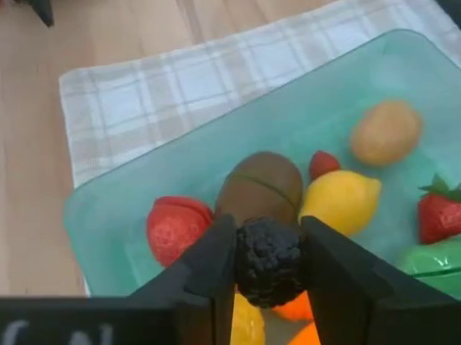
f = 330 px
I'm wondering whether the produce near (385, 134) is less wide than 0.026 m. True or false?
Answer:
False
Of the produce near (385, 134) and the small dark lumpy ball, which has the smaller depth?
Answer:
The small dark lumpy ball
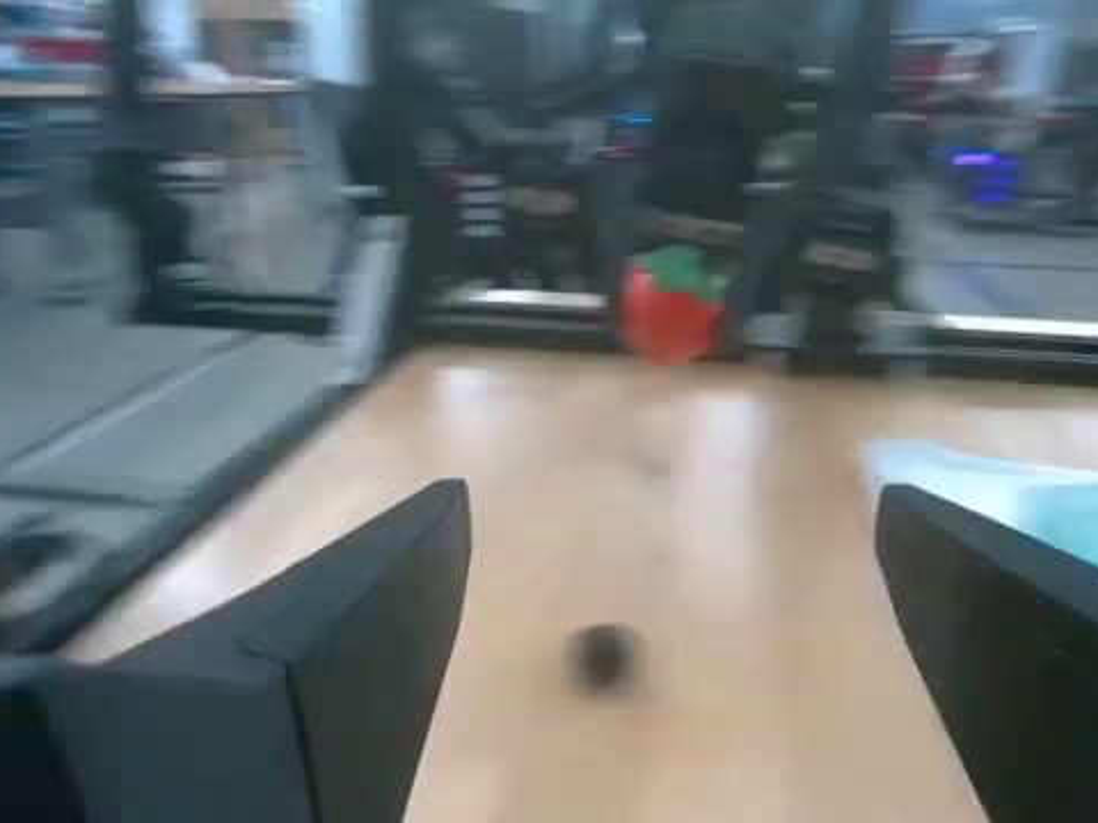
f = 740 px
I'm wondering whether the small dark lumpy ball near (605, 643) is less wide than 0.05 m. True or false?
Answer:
True
